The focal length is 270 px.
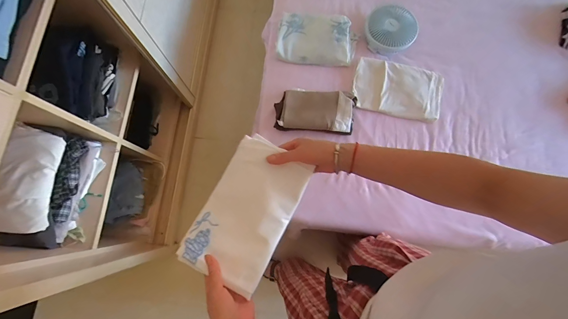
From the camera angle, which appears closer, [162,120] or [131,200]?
[131,200]

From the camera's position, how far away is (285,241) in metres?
1.212

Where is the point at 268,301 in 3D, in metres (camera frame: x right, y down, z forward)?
(-0.067, 0.619, 1.180)

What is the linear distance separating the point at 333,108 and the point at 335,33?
11.02 inches

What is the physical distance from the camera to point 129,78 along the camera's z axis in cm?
96.9

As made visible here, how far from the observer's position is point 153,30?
2.943 ft

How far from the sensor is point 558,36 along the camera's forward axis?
997 mm

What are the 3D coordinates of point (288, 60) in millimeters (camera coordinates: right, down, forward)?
(18, -360, 977)

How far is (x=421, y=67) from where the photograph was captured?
100.2cm

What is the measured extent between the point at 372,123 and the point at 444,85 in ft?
1.050

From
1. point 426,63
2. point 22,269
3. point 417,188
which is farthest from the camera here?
point 426,63

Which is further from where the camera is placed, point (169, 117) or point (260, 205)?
point (169, 117)

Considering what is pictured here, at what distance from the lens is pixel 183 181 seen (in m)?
1.315

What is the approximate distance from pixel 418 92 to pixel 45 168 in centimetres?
116.6

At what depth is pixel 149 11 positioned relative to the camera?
87.3 centimetres

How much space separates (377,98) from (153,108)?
3.175ft

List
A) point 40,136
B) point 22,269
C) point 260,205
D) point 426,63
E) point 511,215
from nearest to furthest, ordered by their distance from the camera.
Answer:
point 511,215 < point 260,205 < point 22,269 < point 40,136 < point 426,63

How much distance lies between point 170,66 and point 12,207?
0.646 m

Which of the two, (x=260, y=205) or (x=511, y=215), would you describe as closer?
(x=511, y=215)

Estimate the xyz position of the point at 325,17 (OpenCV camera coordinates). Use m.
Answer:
(0.148, -0.513, 0.972)

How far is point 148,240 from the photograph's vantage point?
1180 mm

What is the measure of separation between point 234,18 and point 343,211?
4.597ft

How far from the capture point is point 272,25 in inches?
41.77
